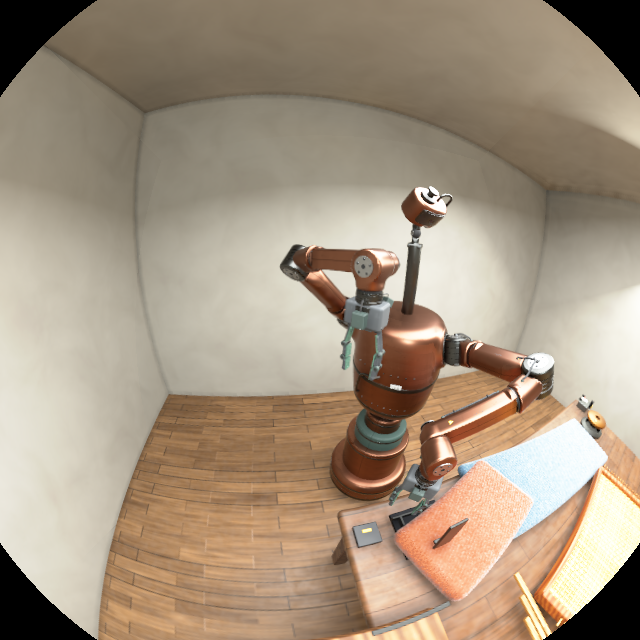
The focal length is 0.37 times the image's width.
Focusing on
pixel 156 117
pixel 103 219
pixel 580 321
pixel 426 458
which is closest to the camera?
pixel 426 458

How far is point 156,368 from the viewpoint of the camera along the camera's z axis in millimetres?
1799

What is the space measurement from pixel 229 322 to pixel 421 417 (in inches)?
75.42

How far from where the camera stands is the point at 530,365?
0.430 metres

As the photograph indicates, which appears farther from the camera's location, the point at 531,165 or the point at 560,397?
the point at 560,397

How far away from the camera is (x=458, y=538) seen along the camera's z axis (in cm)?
39.3

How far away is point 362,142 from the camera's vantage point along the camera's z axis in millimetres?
1438

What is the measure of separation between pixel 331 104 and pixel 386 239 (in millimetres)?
1216

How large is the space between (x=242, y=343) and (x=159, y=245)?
1.078 meters

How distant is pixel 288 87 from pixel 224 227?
1.186m

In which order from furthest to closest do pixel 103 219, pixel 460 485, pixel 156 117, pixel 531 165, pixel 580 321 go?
pixel 580 321, pixel 531 165, pixel 156 117, pixel 103 219, pixel 460 485

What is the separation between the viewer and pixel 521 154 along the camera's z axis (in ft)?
4.199

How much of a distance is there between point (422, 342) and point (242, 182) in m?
1.561

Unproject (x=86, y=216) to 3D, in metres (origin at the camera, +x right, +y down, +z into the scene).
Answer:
(-1.375, -0.609, 0.791)

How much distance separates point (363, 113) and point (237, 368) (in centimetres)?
243.4

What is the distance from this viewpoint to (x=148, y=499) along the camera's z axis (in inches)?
37.27

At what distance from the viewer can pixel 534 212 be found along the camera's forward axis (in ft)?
6.172

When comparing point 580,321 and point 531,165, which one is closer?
point 531,165

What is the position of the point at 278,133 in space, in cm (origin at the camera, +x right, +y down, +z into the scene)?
(-30.4, -136.6, 132.5)

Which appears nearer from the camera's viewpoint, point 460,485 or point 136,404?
point 460,485

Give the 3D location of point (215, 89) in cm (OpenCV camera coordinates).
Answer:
(-74.7, -164.9, 97.5)

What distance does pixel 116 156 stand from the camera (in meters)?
0.892

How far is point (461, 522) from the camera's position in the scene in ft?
1.162
